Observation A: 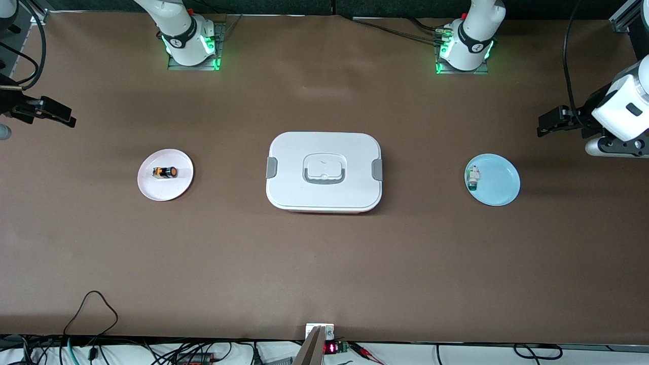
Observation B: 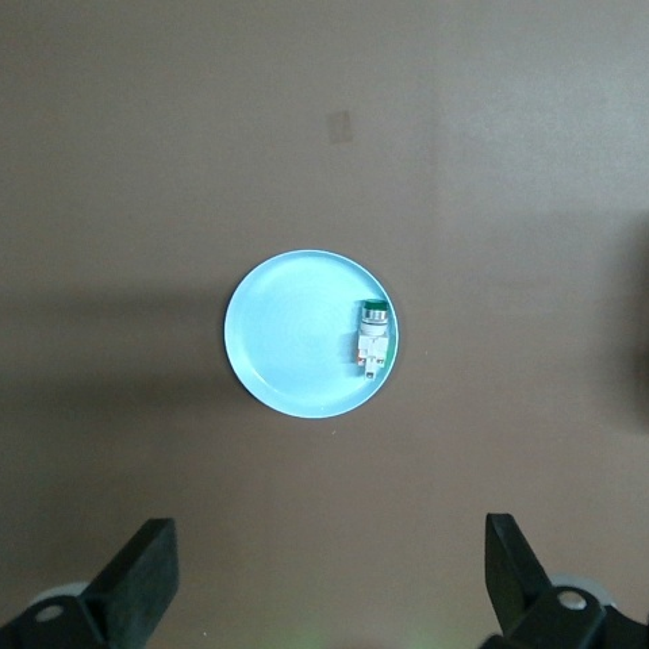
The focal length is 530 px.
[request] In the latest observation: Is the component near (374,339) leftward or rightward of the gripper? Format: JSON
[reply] {"result": "right"}
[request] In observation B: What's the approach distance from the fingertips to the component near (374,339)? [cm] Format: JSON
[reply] {"result_cm": 37.9}
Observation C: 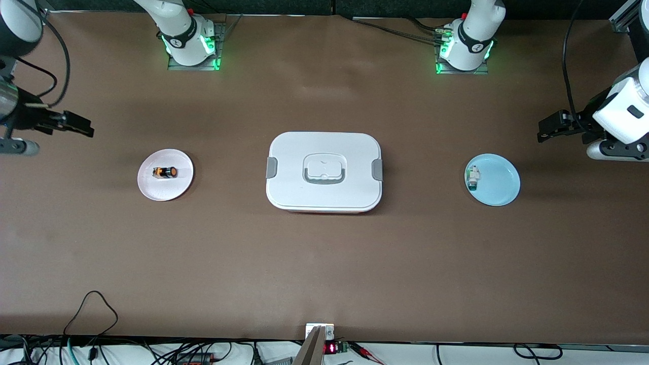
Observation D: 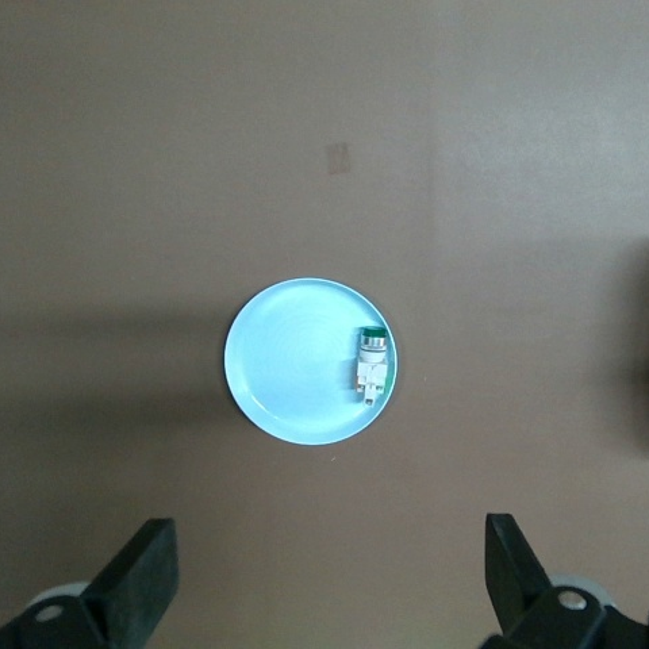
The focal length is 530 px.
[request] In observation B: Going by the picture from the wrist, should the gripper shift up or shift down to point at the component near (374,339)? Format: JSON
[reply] {"result": "up"}
